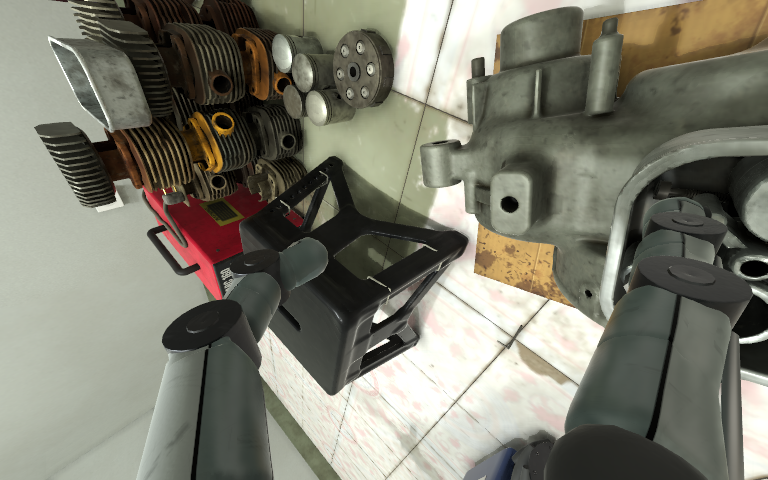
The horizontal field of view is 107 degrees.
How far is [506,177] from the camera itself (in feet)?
0.671

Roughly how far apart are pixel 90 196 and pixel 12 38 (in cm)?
84.4

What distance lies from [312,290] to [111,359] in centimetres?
190.8

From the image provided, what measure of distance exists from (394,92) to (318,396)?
1483 millimetres

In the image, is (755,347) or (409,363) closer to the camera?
(755,347)

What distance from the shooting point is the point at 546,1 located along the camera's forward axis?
30.2 centimetres

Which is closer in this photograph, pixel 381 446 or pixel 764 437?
pixel 764 437

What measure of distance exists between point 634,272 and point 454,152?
231mm

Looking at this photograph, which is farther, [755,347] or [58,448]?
[58,448]

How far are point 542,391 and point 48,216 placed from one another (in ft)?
5.430

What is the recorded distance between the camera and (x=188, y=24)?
0.473 m

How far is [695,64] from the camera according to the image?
162 mm

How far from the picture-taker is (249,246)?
1.600 ft

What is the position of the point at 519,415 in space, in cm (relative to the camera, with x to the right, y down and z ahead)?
(27.4, 35.5, 57.7)

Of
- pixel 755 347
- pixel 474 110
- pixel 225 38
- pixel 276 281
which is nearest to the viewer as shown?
pixel 276 281

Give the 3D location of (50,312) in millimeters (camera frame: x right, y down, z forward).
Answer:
(-1430, 311, 1224)

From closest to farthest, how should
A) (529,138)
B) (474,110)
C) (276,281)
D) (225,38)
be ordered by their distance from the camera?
(276,281) < (529,138) < (474,110) < (225,38)

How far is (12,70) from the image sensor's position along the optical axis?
824 millimetres

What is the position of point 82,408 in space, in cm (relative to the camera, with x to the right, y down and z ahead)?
(-168.1, 93.9, 159.1)

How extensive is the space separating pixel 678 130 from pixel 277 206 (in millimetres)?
501

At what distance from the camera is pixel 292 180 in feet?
2.241

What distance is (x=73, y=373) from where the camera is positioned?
1444 mm

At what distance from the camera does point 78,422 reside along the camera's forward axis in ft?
5.315
